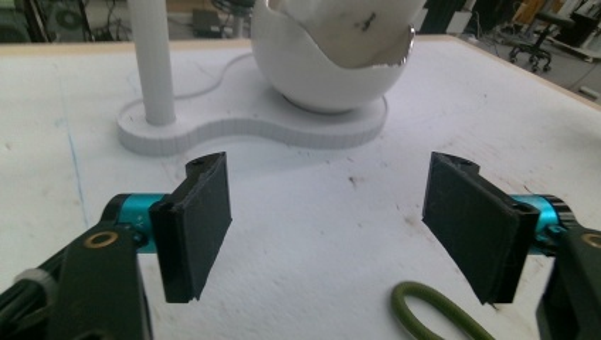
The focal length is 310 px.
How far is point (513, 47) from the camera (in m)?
3.35
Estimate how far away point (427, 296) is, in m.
0.16
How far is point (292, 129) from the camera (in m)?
0.25
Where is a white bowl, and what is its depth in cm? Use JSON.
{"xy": [328, 88], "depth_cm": 22.9}
